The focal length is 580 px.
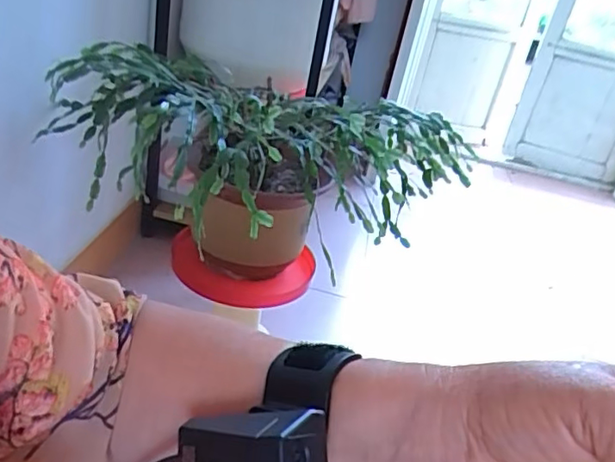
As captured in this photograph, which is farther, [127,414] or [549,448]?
[127,414]

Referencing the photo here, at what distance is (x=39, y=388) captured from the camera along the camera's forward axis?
258mm

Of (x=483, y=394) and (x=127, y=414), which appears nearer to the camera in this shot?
(x=483, y=394)

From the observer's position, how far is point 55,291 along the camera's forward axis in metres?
0.280

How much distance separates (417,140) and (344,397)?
934 mm

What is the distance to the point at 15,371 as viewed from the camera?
254 mm

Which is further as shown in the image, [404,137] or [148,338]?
[404,137]

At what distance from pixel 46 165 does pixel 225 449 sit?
0.842m

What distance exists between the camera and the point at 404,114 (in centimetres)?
110.3

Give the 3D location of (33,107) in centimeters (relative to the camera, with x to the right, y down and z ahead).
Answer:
(-42.7, -19.3, 90.8)

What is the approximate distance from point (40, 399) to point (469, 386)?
187mm

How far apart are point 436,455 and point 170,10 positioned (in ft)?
4.072

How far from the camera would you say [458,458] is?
0.756 feet

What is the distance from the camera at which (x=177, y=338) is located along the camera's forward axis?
31.4cm

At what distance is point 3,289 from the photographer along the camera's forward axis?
9.49 inches

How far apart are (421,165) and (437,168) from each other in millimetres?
50

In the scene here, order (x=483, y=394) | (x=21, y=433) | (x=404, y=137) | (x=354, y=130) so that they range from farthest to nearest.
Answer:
(x=404, y=137), (x=354, y=130), (x=21, y=433), (x=483, y=394)

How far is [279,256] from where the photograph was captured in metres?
1.112

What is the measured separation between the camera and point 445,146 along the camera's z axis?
1109 millimetres

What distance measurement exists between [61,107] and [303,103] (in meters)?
0.431

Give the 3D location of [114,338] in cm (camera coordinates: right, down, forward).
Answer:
(-10.2, 5.7, 30.7)

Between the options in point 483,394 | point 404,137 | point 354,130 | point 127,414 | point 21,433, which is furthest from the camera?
point 404,137

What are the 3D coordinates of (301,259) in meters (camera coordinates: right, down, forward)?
(-0.012, 0.058, 1.211)
